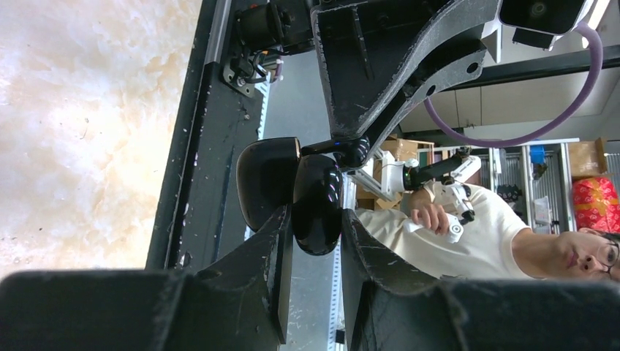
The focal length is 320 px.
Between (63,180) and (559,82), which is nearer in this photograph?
(63,180)

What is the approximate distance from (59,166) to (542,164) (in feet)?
12.98

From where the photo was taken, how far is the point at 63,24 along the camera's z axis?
0.921 ft

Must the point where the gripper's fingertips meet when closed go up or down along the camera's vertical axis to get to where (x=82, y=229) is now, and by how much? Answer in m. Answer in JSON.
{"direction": "down", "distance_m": 0.031}

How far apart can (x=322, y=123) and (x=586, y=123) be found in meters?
4.18

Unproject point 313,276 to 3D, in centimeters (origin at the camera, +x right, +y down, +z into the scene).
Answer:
(-0.4, 22.0, 68.7)

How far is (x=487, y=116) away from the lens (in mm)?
4323

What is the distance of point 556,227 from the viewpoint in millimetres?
3073

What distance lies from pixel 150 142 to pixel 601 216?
12.040ft

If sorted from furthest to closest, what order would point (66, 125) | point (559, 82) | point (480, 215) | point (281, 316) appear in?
point (559, 82) → point (480, 215) → point (66, 125) → point (281, 316)

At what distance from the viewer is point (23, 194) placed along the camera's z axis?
25.2 centimetres

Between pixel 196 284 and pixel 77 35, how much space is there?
1.163ft

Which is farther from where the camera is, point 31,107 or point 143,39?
point 143,39

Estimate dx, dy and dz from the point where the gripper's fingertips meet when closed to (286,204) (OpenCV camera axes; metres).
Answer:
(-0.013, -0.006, -0.005)

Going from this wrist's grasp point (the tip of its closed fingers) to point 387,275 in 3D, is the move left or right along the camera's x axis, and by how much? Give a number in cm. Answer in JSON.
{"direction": "right", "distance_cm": 1.8}

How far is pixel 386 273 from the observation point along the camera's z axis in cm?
8.0

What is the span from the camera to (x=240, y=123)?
0.48 meters

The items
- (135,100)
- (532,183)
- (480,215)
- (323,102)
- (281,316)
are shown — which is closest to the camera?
(281,316)

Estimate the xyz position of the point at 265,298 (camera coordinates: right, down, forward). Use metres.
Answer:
(-0.012, 0.029, 0.075)

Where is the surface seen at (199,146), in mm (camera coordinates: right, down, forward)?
(-153, -38, 416)

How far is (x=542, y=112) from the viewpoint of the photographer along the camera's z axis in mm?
4088

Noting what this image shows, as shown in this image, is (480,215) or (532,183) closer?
(480,215)

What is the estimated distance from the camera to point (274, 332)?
0.312ft

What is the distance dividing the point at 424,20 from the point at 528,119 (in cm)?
497.0

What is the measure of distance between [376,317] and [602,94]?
16.007ft

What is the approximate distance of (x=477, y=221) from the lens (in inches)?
40.23

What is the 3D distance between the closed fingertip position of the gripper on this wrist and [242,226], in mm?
353
